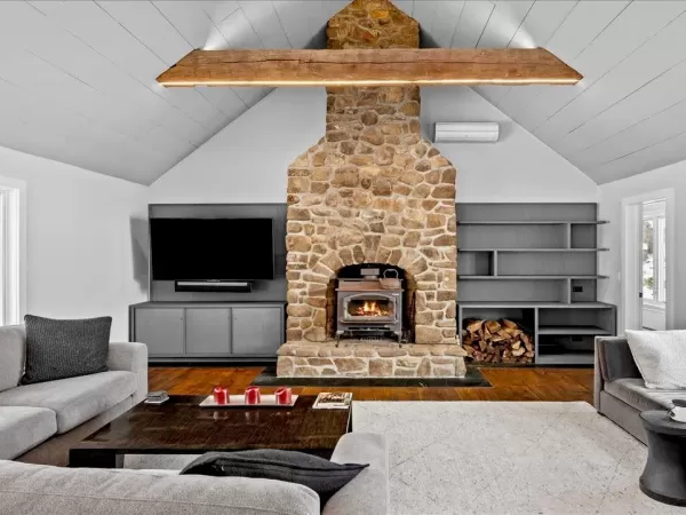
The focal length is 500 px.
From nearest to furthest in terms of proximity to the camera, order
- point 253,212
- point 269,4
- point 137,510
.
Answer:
point 137,510
point 269,4
point 253,212

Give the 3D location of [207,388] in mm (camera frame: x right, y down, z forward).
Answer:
(-1327, 1290, 5053)

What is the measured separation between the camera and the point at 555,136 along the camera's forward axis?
18.4ft

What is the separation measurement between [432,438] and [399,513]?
1047 millimetres

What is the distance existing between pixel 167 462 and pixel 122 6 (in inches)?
112

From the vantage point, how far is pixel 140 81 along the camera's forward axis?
4.16 meters

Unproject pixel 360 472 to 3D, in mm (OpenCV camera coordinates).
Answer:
(54, 639, 1501)

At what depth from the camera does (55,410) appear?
306 cm

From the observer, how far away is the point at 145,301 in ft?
21.0

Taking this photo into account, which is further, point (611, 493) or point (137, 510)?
point (611, 493)

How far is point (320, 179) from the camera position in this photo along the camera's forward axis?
5.56m

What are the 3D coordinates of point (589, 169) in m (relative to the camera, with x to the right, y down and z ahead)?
(2.95, -1.05, 5.84)

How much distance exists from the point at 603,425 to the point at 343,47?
175 inches

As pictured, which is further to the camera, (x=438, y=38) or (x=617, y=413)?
(x=438, y=38)

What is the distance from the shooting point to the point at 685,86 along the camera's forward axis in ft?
10.9

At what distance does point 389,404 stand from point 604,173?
3.68 metres

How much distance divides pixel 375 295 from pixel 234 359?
6.22ft

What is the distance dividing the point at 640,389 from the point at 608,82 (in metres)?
2.34

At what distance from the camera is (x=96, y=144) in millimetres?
4785

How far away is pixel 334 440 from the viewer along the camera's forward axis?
2.46 meters

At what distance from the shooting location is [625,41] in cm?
327

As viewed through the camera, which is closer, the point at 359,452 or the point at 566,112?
the point at 359,452

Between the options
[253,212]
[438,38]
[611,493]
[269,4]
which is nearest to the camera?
[611,493]
